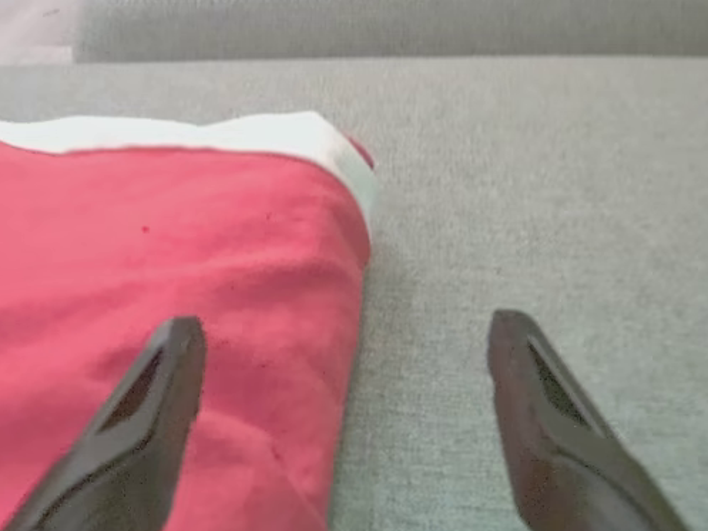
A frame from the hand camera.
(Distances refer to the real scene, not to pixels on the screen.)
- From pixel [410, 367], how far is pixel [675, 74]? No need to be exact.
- 0.22 m.
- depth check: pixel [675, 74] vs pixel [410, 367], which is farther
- Pixel [675, 74].
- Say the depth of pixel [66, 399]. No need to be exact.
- 0.13 m.
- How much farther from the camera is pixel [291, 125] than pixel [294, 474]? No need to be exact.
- 0.05 m.
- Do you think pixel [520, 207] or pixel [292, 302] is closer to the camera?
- Pixel [292, 302].
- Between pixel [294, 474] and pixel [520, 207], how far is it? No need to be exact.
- 0.13 m.
